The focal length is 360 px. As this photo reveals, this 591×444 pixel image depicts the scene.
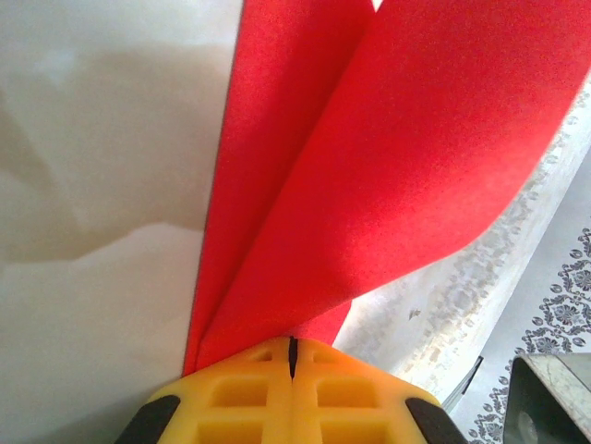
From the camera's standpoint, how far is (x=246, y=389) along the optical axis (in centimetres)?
7.2

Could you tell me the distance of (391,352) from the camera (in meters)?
0.176

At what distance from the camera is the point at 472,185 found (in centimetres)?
7.3

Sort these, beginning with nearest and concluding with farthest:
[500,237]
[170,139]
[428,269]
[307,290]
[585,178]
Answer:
1. [170,139]
2. [307,290]
3. [428,269]
4. [500,237]
5. [585,178]

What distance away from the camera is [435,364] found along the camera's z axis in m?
0.290

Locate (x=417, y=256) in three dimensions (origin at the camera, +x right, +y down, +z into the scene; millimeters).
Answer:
(28, 7, 79)

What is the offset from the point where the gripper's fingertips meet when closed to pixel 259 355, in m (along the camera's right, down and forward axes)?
(-0.008, -0.005, -0.013)

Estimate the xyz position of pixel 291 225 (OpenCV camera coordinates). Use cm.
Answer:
(0.0, 0.0, 7.1)

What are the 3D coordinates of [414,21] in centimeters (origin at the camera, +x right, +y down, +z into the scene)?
(2.1, -3.4, 6.1)

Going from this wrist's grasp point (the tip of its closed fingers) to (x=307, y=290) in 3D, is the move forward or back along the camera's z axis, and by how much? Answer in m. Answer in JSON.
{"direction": "back", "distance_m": 0.019}

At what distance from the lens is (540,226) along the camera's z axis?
425 millimetres

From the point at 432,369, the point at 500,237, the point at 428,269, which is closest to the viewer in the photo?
the point at 428,269

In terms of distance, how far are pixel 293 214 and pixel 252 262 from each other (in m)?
0.012

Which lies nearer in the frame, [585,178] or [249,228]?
[249,228]

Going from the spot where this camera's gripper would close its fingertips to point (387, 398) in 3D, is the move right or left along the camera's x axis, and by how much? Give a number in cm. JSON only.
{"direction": "right", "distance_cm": 1.7}

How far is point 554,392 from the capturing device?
0.097 meters

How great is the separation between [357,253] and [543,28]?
0.165ft

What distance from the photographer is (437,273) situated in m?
0.176

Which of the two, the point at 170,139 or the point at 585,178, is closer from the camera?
the point at 170,139

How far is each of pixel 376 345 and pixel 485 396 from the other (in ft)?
1.959

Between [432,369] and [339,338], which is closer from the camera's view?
[339,338]

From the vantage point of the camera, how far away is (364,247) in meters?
0.074

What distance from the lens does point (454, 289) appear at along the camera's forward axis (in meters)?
0.219

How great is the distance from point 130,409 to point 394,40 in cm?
8.0

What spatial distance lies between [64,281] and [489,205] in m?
0.078

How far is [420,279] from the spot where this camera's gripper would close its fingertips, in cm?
8.8

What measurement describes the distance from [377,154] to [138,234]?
4.4cm
